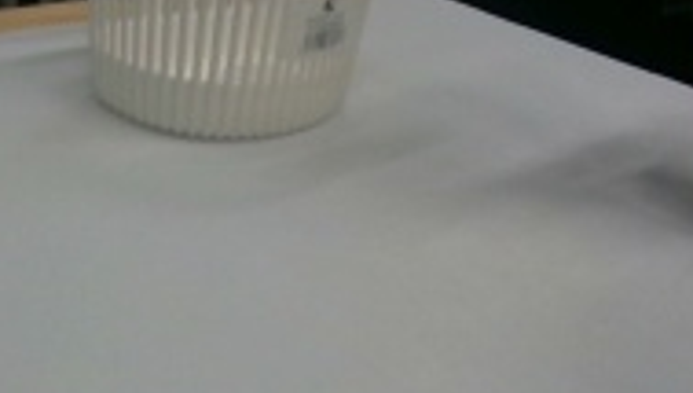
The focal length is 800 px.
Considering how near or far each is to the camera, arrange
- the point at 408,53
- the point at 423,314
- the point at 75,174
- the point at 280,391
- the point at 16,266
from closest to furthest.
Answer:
the point at 280,391 → the point at 16,266 → the point at 423,314 → the point at 75,174 → the point at 408,53

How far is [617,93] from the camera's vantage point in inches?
23.25

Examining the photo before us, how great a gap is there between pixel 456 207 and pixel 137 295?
16.9cm

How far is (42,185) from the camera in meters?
0.335

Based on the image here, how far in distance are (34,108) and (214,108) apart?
95 mm

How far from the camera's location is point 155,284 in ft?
0.948

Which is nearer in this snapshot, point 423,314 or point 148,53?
point 423,314

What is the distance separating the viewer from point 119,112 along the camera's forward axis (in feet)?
1.330

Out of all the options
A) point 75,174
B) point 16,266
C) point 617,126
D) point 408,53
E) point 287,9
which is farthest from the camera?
point 408,53

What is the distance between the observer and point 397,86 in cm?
52.4

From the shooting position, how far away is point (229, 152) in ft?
1.299

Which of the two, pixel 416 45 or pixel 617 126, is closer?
pixel 617 126

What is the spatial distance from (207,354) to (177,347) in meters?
0.010

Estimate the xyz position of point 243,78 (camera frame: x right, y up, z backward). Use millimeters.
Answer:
(-50, 55, -387)

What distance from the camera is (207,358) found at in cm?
25.9

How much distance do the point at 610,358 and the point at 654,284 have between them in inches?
2.72

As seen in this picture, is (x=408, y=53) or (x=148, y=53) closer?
(x=148, y=53)

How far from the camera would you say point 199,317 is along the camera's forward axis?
0.907 ft

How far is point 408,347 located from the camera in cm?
28.6

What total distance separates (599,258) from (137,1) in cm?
24.2

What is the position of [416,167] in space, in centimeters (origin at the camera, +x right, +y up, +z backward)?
(3.5, 1.4, -42.2)

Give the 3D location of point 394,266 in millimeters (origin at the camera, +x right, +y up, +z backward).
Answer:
(19, -29, -331)

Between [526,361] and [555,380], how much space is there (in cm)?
1.2
